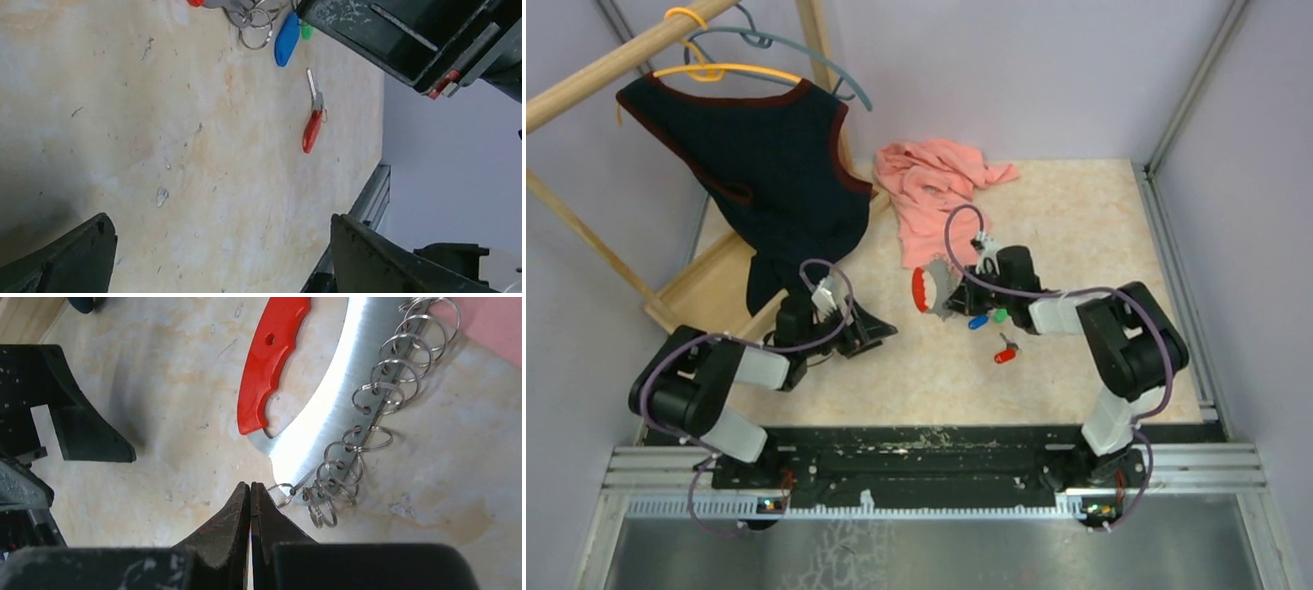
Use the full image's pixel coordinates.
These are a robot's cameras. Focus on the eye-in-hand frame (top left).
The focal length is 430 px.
Would the gripper have to move left or right to meet the blue key @ [287, 38]? right
how far forward must the claw go to be level with the blue key @ [287, 38]
(Unit: cm) No need to be exact. 18 cm
